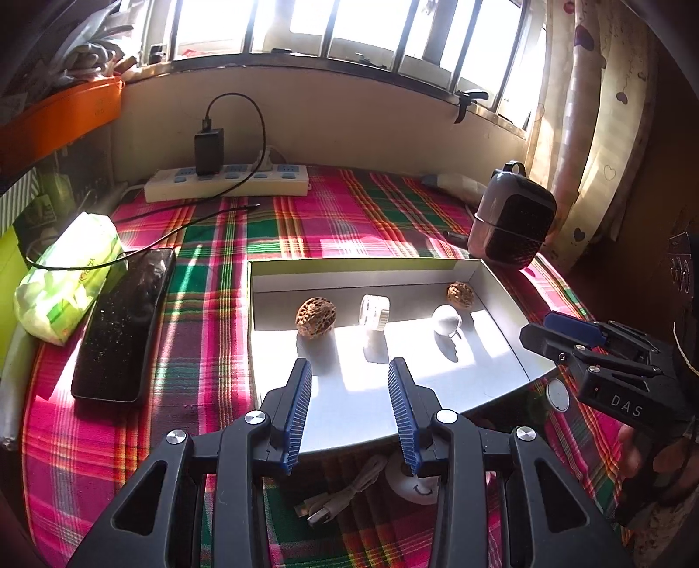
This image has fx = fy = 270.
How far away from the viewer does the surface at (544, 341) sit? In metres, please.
0.142 m
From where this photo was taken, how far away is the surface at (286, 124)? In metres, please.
0.405 m
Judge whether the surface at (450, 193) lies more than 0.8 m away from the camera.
no
